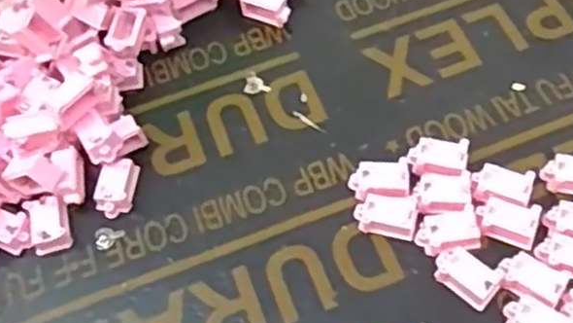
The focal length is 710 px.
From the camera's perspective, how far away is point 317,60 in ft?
1.349

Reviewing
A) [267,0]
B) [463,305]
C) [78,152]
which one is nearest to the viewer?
[463,305]

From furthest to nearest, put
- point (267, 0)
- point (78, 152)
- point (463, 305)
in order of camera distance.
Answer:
point (267, 0) > point (78, 152) > point (463, 305)

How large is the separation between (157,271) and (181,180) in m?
0.052

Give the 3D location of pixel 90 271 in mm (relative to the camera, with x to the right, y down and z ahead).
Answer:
(-98, 55, 359)

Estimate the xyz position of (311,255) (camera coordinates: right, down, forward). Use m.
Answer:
(0.012, 0.046, 0.355)

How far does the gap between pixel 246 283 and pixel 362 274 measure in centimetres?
5.7

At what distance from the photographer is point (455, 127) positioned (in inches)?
15.18

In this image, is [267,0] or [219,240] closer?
[219,240]

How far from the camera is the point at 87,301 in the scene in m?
0.351

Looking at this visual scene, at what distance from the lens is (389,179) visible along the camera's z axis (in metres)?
0.360

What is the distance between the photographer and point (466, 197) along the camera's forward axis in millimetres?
355

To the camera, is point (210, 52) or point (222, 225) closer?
point (222, 225)

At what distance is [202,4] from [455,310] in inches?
8.94

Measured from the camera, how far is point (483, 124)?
38.4 cm

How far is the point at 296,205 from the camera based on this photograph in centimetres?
37.0

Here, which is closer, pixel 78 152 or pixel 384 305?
pixel 384 305

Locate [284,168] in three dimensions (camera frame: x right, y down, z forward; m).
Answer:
(-0.001, 0.004, 0.380)

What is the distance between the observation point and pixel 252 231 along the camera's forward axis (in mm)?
364

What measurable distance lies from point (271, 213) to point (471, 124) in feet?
0.390

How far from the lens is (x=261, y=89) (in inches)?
15.96

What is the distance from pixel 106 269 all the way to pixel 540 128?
238mm

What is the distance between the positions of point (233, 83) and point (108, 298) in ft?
0.450
